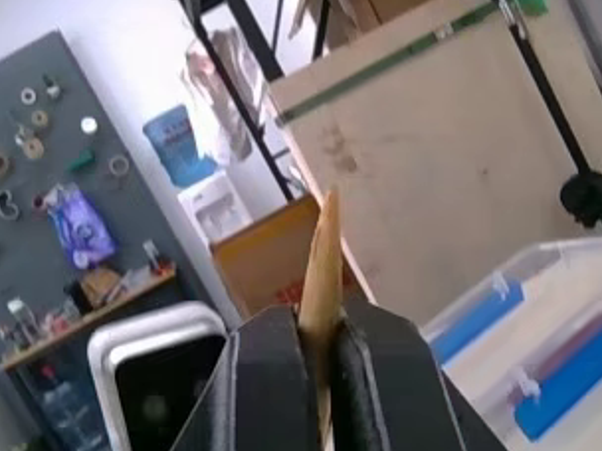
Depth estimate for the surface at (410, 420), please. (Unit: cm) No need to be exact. It's roughly 7 cm from the lens.
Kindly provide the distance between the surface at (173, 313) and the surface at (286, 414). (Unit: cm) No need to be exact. approx 21 cm
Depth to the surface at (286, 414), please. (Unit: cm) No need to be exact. It's 7 cm away.
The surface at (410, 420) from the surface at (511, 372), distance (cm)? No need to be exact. Around 40 cm.
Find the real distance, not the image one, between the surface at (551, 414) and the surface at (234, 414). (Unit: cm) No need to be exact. Roughly 40 cm.
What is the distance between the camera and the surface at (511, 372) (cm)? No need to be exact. The depth is 45 cm.
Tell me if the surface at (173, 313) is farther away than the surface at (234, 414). Yes.
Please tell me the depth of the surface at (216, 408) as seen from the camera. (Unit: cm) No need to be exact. 7 cm or so.
